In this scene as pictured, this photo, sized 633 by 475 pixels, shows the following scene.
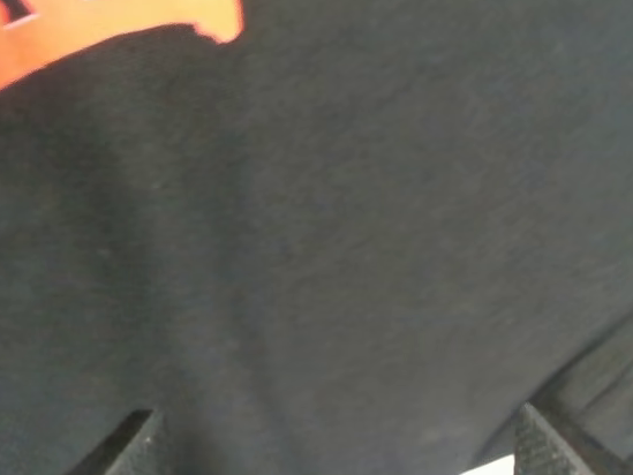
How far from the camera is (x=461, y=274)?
146 mm

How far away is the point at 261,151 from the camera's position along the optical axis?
0.131m

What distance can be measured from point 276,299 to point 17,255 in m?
0.049

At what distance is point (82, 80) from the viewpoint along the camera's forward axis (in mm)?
121

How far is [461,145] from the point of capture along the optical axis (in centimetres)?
13.8

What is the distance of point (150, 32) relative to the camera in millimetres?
121

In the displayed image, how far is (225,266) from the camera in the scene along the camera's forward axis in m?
0.137

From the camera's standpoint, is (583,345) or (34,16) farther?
(583,345)

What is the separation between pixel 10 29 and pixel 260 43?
4.1cm

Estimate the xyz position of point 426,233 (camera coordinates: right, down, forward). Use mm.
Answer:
(23, -1, 142)

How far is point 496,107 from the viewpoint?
137mm

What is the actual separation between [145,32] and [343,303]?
6.4 cm

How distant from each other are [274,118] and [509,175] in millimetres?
50

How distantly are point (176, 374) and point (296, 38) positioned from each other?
0.229 ft

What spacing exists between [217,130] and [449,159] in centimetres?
4.6

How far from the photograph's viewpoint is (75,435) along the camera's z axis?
0.466ft

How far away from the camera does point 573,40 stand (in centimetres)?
13.6

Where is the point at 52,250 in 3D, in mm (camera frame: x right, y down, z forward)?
(-49, 2, 130)

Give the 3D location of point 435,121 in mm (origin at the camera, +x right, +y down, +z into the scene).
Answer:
(23, -23, 136)

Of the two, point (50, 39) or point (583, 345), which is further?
point (583, 345)
